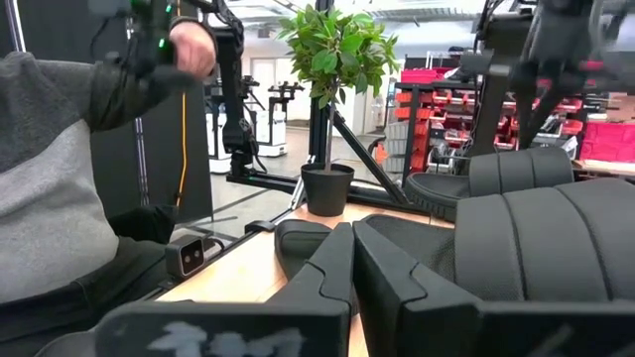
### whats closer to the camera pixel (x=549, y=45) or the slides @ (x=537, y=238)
The slides @ (x=537, y=238).

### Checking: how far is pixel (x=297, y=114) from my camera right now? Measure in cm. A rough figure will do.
About 361 cm.

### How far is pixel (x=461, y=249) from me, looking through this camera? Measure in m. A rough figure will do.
About 0.15 m.

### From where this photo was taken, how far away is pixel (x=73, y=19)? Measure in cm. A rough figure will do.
About 154 cm.

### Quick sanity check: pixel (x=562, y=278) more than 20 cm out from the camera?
No.

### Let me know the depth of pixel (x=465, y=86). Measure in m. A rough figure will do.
About 1.83 m.

